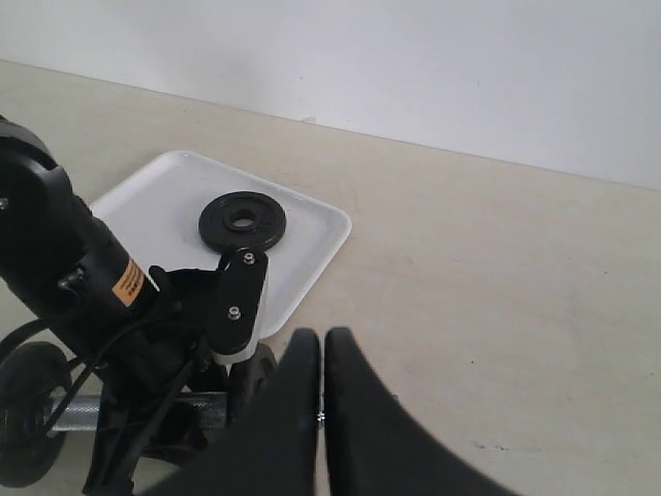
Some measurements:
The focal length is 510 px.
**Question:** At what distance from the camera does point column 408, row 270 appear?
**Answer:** Roughly 51.7 cm.

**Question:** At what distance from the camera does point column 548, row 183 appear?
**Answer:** Roughly 63.3 cm.

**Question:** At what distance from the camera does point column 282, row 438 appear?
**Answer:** Roughly 7.2 cm.

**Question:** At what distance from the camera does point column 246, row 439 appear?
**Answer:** Roughly 7.2 cm.

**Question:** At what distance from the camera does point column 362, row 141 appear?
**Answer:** Roughly 68.7 cm.

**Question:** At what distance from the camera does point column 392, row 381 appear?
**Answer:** Roughly 42.3 cm.

